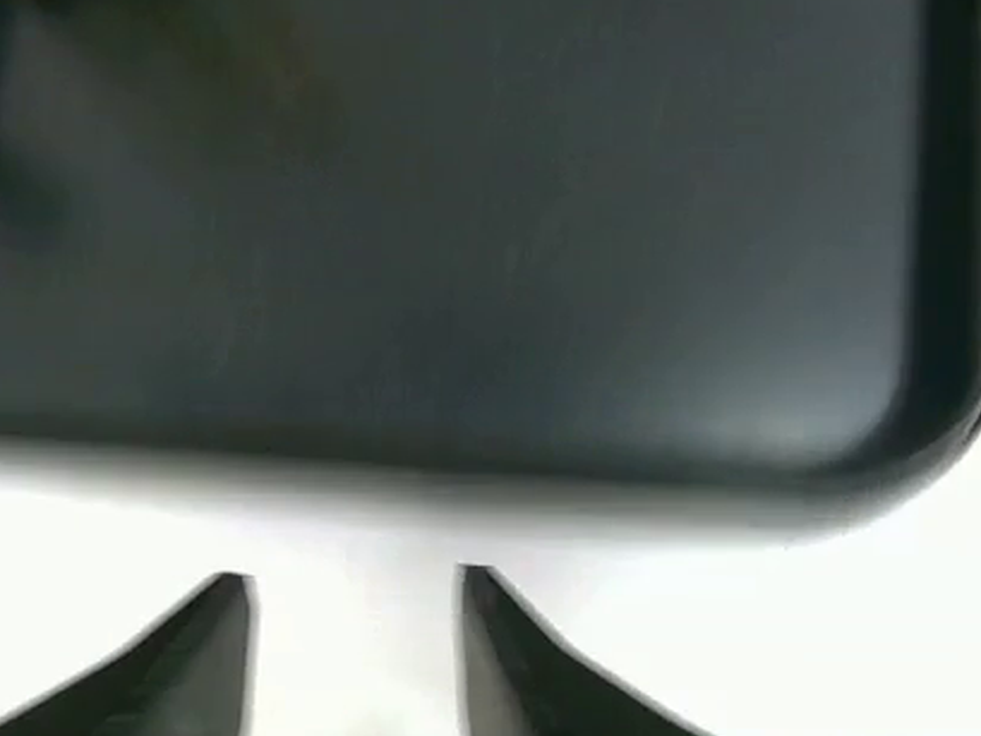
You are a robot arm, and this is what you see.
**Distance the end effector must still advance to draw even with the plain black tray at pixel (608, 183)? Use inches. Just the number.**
5.5

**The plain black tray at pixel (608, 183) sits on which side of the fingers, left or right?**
right

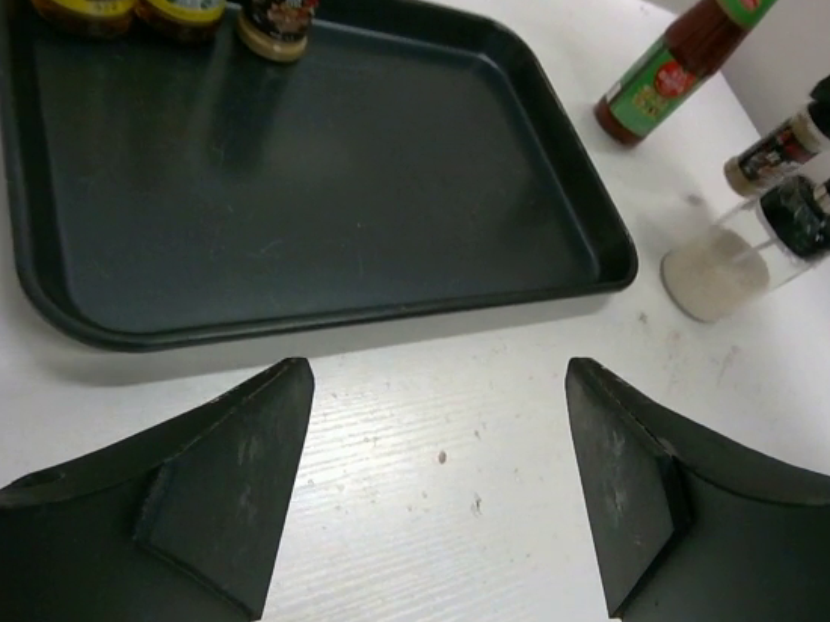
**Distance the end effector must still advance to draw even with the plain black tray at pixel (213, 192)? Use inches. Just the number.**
5.5

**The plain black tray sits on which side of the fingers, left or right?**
left

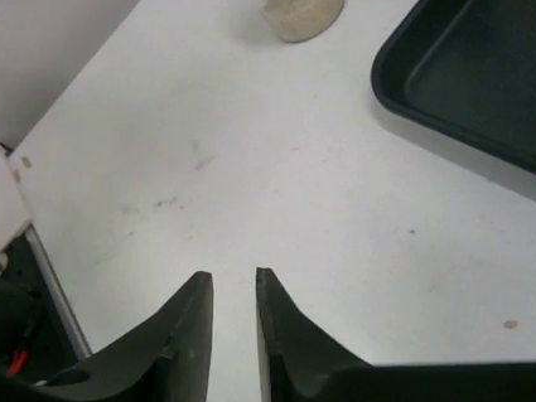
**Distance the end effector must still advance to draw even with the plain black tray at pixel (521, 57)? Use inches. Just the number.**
6.9

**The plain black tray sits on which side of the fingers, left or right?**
right

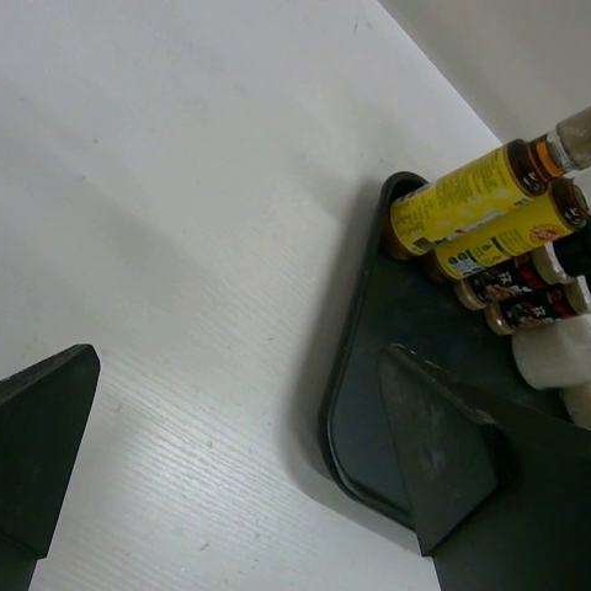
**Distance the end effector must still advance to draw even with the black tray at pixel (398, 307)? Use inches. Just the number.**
5.2

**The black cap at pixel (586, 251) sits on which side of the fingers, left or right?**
right

